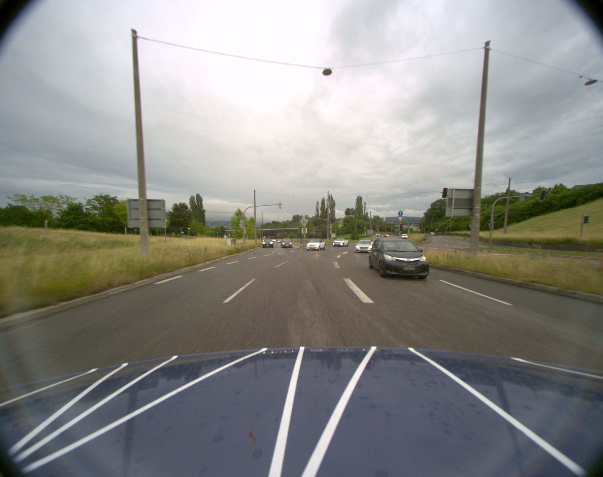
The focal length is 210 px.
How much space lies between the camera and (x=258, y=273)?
408 inches

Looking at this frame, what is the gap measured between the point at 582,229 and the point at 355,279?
125 ft

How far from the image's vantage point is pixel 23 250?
41.9 feet

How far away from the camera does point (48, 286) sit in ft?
18.3

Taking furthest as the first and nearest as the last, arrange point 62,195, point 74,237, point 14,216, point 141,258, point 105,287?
point 14,216 > point 74,237 > point 62,195 > point 141,258 > point 105,287

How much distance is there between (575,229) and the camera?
27.7 m

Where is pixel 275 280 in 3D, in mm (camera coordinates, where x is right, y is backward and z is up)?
(-1097, -8461, -1563)

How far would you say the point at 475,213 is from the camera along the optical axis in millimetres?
11738

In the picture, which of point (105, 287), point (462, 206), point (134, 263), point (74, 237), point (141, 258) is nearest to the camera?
point (105, 287)

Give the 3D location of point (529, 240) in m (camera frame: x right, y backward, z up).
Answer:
(31.80, -29.73, 0.00)

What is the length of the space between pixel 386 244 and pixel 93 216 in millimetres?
71268

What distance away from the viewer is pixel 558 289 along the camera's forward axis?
6.36 metres

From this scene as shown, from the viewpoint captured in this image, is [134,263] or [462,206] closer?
[134,263]

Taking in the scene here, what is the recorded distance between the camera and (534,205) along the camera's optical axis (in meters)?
47.8

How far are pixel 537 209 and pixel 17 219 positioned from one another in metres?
114

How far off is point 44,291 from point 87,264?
4186 millimetres

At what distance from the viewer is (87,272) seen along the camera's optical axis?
6.90m

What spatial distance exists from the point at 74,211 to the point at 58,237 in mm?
45771

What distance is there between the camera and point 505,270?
355 inches

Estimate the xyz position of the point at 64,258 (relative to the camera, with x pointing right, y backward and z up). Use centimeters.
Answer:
(-1025, -910, -75)

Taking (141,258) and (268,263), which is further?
(268,263)

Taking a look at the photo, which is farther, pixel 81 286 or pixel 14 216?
pixel 14 216

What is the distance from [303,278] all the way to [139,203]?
943cm
